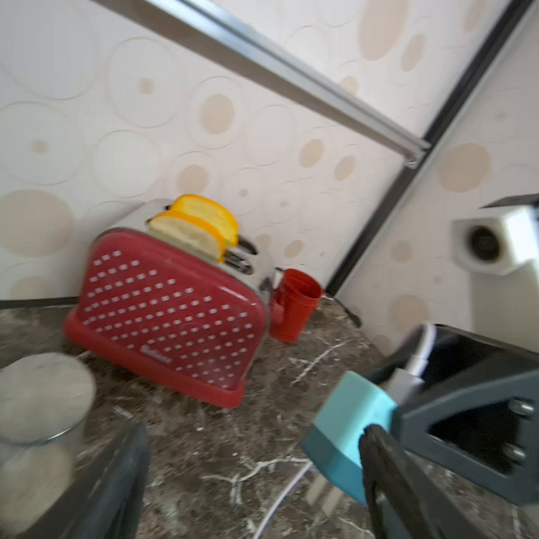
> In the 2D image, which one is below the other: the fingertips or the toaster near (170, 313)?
the fingertips
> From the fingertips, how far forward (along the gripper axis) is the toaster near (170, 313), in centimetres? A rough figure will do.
25 cm
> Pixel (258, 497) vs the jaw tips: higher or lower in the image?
lower
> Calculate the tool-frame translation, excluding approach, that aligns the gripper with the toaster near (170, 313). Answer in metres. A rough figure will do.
0.10 m to the left, 0.13 m down
